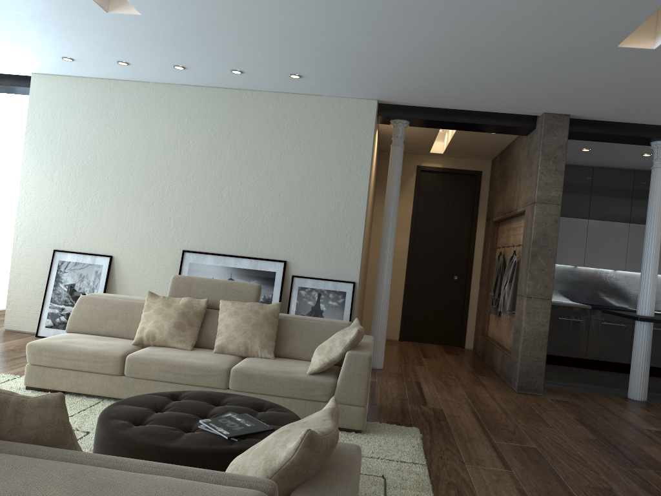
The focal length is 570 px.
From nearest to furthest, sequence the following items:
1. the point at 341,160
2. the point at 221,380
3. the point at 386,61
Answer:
the point at 221,380
the point at 386,61
the point at 341,160

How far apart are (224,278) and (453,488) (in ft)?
12.2

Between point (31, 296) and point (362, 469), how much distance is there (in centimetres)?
491

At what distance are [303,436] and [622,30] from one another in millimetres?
3738

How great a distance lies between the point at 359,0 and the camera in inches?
154

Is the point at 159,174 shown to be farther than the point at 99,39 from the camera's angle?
Yes

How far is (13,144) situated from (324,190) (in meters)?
5.21

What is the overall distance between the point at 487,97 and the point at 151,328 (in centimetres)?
390

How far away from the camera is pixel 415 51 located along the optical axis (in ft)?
15.6

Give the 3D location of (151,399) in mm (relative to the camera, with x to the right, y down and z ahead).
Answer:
(-986, 833, 3152)

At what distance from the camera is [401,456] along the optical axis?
12.0 ft

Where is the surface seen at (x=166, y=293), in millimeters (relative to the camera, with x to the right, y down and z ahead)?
(-1849, 512, 6443)

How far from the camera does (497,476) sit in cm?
353

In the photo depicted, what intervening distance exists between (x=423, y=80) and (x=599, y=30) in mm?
1782

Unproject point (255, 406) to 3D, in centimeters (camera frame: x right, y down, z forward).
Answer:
(-42, 90, 326)

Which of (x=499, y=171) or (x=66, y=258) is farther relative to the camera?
(x=499, y=171)

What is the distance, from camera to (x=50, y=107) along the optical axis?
21.7ft

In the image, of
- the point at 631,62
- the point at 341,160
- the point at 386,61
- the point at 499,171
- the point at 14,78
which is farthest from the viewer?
the point at 499,171

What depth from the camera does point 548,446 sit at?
4.27 metres

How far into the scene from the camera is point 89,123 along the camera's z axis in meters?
6.57

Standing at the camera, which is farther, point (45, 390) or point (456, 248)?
point (456, 248)

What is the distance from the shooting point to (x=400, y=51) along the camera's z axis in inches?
187

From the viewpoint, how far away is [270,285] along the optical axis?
20.6ft
